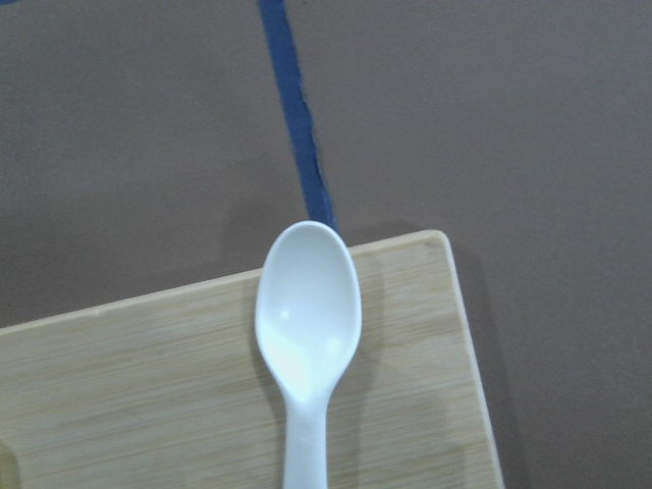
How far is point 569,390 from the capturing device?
0.568 feet

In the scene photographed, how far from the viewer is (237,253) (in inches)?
6.85

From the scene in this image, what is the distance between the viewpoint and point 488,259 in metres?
0.174

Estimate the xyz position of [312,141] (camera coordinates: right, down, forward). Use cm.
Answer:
(-0.5, -3.9, 17.4)

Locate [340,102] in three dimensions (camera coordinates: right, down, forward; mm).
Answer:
(5, -53, 174)

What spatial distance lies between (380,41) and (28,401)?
0.579 ft

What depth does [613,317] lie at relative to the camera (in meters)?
0.174

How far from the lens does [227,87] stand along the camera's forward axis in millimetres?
174

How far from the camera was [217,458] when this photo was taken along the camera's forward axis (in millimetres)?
158

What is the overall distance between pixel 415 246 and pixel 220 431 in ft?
0.294

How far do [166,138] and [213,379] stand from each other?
0.088 m

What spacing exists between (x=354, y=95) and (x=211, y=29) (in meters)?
0.058

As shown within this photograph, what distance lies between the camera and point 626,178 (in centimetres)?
17.4

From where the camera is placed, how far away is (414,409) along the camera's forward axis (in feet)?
0.515

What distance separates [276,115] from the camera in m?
0.174

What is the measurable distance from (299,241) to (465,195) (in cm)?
6.8

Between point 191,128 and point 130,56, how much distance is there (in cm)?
3.5

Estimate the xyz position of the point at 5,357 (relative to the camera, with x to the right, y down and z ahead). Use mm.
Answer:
(-108, 37, 159)
